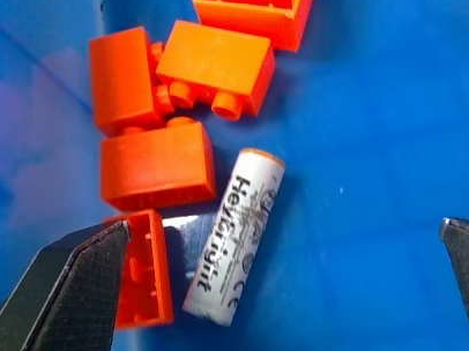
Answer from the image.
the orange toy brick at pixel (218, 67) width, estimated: 2 centimeters.
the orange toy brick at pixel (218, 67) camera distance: 14 centimeters.
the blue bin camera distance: 14 centimeters.
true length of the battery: 5 centimeters.
